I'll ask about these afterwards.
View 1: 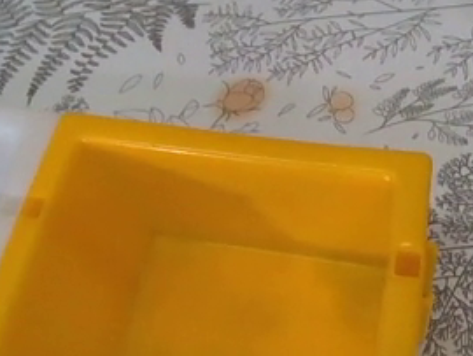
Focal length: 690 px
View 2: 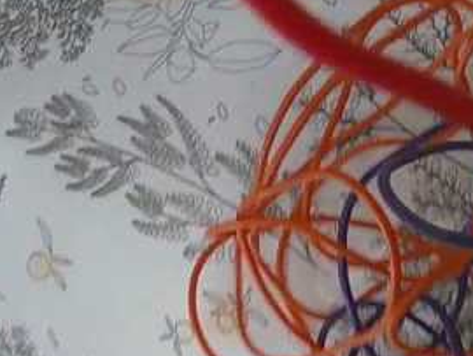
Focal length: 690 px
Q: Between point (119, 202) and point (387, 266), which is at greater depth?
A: Point (119, 202), by depth.
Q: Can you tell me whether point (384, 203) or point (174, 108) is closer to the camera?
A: Point (384, 203) is the nearer one.
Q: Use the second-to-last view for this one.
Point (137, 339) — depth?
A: Maybe 266 mm.
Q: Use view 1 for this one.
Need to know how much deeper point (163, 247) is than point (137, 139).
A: 60 mm.
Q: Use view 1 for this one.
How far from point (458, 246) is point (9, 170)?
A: Around 163 mm.
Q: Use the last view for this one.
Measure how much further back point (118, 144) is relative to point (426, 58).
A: That's about 38 mm.
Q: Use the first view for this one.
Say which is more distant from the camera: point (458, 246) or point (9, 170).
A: Point (458, 246) is the more distant one.
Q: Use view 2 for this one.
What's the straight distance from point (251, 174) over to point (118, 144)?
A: Roughly 43 mm.
